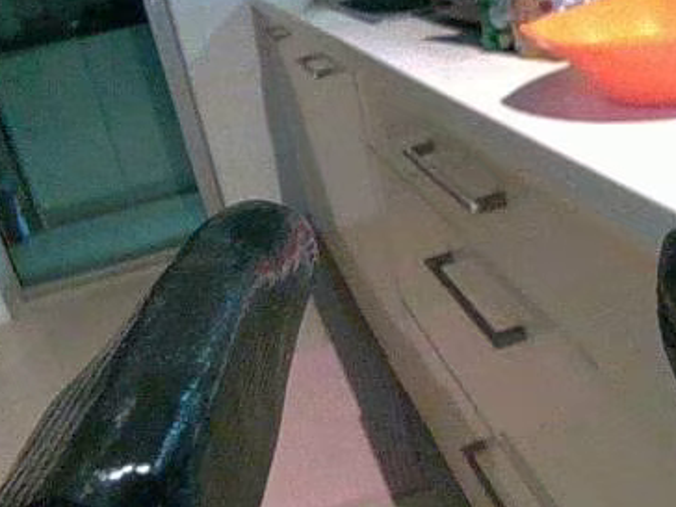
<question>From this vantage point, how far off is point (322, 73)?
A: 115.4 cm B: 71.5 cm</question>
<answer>A</answer>
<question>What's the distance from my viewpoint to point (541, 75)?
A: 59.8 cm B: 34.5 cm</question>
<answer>A</answer>
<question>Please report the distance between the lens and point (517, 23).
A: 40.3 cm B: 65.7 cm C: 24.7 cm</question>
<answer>B</answer>
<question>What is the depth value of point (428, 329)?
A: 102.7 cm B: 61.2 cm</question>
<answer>A</answer>
